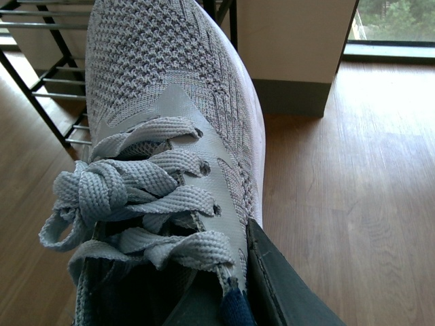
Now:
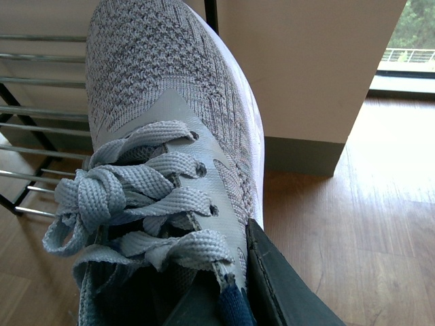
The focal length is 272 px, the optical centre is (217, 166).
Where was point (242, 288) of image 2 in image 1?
on the gripper
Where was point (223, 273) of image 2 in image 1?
on the gripper
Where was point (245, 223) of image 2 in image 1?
on the gripper
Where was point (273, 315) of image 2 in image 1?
on the gripper
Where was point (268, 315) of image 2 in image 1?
on the gripper
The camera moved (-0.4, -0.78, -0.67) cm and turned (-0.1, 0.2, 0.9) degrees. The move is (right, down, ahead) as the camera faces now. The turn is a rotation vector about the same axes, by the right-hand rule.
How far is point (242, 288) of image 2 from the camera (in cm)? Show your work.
Match in image 1: it moves with the camera, so can't triangulate
Depth ~ 6.6 cm
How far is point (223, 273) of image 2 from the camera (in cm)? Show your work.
Match in image 1: it moves with the camera, so can't triangulate
Depth ~ 6.2 cm
